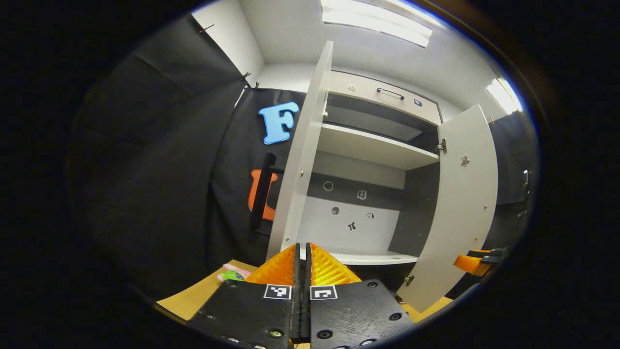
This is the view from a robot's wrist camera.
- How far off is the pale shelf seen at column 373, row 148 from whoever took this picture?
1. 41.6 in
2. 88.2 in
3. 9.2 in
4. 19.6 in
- 4.
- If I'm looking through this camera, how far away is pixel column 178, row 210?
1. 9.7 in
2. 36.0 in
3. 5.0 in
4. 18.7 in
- 4.
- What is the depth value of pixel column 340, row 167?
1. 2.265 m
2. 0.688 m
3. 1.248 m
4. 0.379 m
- 2.
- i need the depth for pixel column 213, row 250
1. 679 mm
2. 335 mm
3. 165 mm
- 1.
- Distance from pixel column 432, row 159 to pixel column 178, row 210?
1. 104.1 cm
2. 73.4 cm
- 1.
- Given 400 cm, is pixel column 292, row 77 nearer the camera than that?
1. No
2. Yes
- 2.
